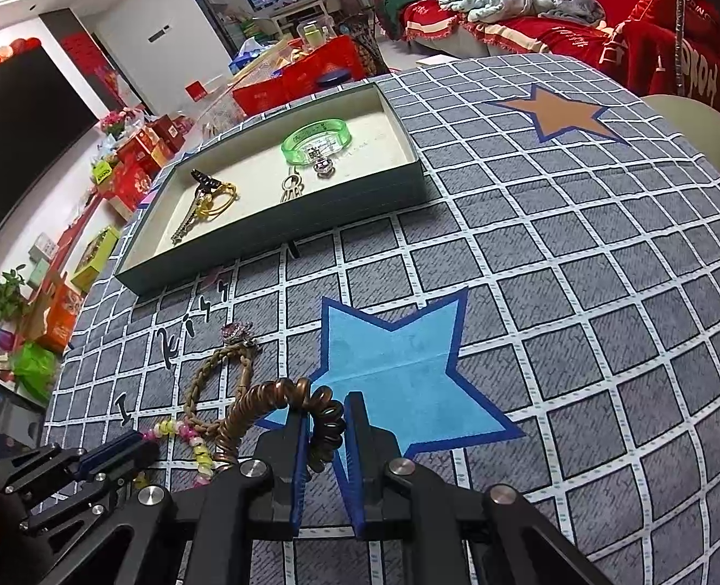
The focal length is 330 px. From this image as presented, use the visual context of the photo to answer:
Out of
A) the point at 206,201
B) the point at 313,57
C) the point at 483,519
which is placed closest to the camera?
the point at 483,519

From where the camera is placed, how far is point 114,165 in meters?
1.958

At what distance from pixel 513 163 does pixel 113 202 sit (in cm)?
235.6

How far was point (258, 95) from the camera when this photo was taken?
705 millimetres

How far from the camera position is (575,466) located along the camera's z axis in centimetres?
11.2

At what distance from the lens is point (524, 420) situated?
0.437 feet

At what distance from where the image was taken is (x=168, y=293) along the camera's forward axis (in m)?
0.267

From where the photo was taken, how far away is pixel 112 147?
198.7cm

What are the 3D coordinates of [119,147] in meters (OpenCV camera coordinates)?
(-1.811, -1.193, 1.922)

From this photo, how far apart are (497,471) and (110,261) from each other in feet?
1.592

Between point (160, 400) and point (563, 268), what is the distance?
0.914 feet

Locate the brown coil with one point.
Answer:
[279, 411]

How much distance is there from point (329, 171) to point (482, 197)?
138 mm

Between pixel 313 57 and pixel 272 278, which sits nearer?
pixel 272 278

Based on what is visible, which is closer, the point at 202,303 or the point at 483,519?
the point at 483,519

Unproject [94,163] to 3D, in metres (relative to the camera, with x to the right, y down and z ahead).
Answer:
(-2.144, -1.154, 1.972)

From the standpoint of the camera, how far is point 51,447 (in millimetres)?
133

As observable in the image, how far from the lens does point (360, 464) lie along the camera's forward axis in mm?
78
